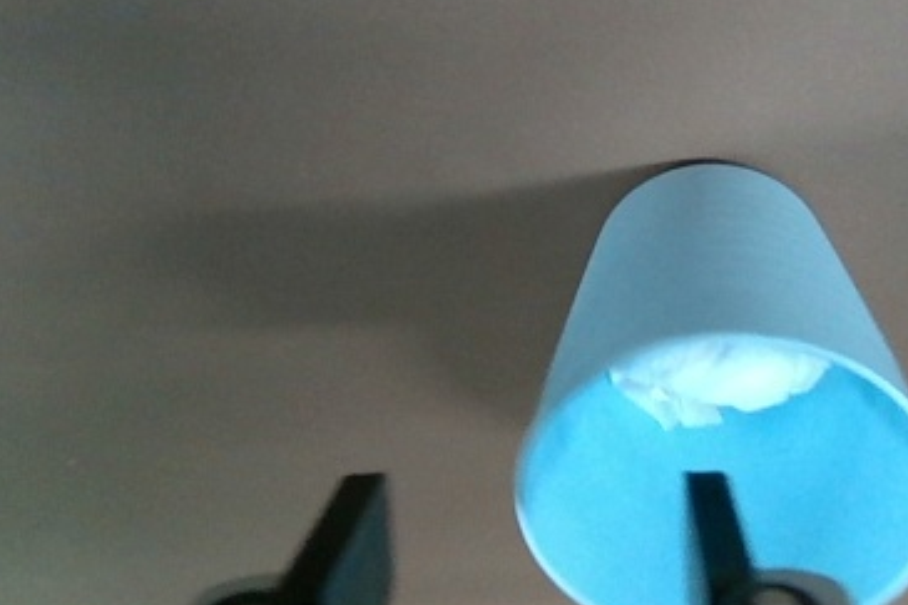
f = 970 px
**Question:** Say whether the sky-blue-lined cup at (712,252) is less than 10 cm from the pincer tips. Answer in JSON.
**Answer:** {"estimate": true}

